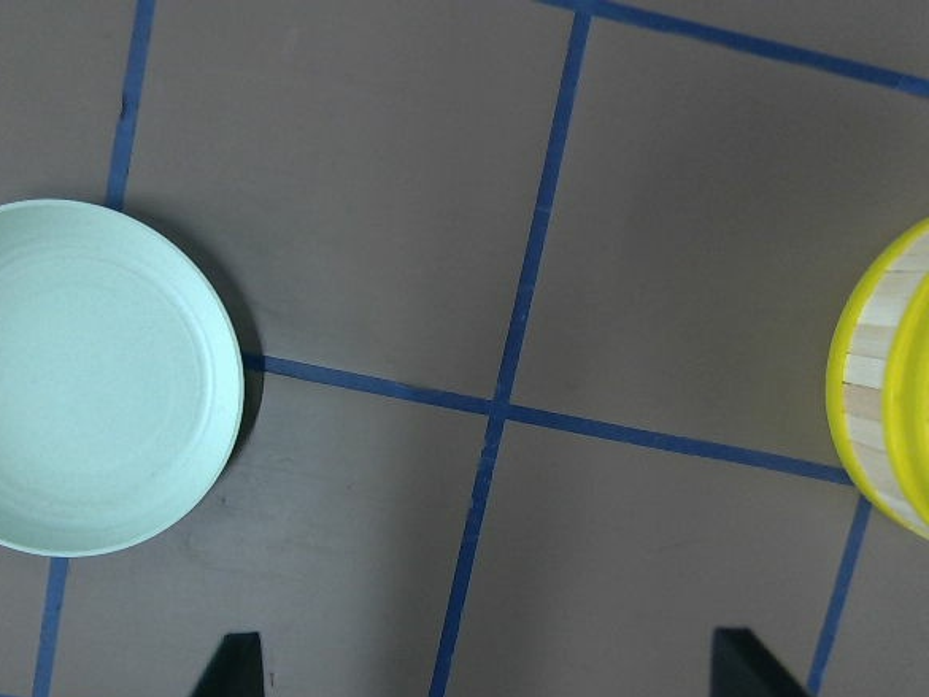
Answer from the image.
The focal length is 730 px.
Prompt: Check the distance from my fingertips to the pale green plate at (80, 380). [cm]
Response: 35.0

